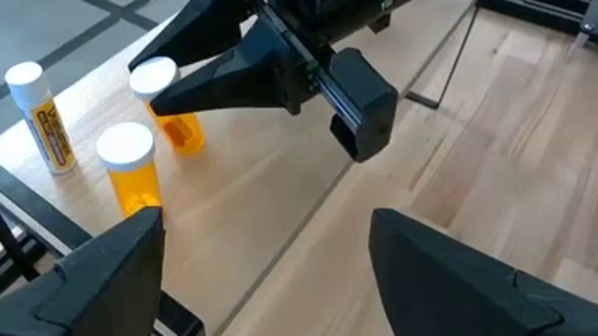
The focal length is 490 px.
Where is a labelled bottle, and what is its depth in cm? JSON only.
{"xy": [26, 78], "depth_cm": 24.7}
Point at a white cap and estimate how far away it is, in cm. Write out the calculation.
Position in the image: (126, 142)
Edge pixels: (97, 147), (154, 147)
Span in pixels = 154 - 97 = 57 px
True span: about 2.7 cm
Depth = focal length * true span / span in pixels = 490 * 2.7 / 57 = 23.2 cm
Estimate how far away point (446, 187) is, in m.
0.46
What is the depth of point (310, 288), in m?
0.40
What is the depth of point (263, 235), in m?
0.27
